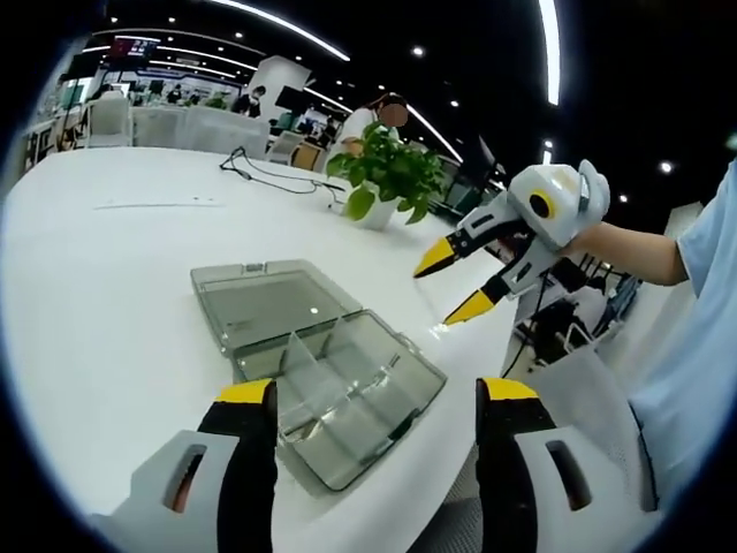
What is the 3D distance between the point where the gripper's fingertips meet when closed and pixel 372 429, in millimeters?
103

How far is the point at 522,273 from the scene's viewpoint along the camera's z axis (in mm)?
194

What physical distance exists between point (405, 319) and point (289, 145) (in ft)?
9.404

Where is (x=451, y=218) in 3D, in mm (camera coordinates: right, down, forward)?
(670, -493, 1990)

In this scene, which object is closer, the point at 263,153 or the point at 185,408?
the point at 185,408

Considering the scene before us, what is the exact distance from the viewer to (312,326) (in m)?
0.205

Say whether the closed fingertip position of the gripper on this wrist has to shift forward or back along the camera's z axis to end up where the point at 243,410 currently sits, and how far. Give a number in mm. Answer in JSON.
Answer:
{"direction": "back", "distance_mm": 42}

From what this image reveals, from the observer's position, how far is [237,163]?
0.736 meters

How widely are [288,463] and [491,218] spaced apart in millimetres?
275

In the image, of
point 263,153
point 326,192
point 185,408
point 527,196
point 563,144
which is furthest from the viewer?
point 563,144

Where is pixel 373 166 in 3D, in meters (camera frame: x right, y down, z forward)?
(-0.002, -0.289, 0.602)

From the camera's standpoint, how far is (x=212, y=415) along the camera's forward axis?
6.6 centimetres

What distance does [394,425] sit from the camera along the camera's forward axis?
7.71 inches

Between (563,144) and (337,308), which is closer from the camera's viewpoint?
(337,308)

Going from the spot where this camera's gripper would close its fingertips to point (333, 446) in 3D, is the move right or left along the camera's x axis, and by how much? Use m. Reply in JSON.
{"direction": "left", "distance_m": 0.036}

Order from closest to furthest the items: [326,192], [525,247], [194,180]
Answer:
[525,247]
[194,180]
[326,192]

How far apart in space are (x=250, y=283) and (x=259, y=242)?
0.501ft

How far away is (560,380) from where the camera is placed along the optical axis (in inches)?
8.78

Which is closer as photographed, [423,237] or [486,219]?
[486,219]

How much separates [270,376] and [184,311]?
0.110 m

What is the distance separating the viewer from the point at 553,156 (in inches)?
117.03

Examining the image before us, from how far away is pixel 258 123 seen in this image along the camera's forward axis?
0.904m

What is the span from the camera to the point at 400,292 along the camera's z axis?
443 mm

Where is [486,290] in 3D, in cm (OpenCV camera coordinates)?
(10.1, 1.4, 20.2)

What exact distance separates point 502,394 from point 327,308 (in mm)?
208

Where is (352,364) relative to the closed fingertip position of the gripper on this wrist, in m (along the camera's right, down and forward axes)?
(-0.026, 0.035, 0.127)

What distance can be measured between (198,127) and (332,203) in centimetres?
72.6
